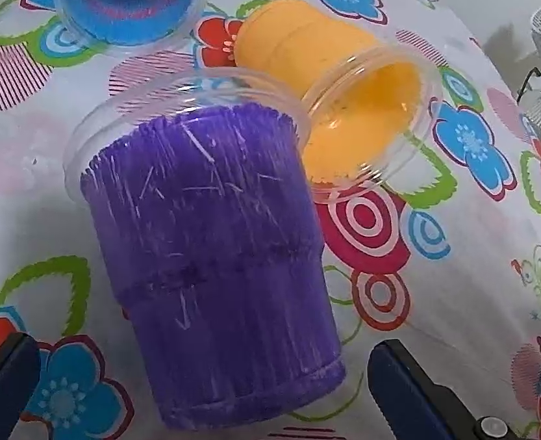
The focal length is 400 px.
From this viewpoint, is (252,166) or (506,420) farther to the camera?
(506,420)

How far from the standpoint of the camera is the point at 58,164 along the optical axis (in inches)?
5.82

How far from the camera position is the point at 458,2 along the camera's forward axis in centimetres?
57.7

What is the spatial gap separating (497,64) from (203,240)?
864 mm

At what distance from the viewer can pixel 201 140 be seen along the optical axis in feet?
0.30

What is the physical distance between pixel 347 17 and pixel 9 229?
28.0cm

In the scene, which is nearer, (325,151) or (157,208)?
(157,208)

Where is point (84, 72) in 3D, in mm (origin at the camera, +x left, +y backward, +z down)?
(92, -177, -76)

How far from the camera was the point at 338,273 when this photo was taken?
163 millimetres

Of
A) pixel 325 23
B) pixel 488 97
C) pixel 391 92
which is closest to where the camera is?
pixel 325 23

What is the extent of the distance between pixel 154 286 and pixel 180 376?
0.02 metres

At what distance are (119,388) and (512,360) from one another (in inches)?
7.31

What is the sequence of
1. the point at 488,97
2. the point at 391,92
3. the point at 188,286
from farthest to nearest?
the point at 488,97 > the point at 391,92 > the point at 188,286

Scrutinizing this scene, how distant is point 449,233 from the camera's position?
0.646ft

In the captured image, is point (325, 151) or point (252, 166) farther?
point (325, 151)

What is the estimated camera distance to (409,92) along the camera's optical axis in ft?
0.54

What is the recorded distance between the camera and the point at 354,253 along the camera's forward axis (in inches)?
6.73

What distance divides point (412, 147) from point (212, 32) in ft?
0.45

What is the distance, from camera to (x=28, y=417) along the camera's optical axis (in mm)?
100

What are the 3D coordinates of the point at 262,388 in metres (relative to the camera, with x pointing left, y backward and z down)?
(0.001, -0.087, 0.039)

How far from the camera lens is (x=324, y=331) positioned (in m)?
0.10

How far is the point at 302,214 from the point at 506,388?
15.3 centimetres

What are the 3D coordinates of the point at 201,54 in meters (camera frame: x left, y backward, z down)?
(0.036, -0.208, -0.093)
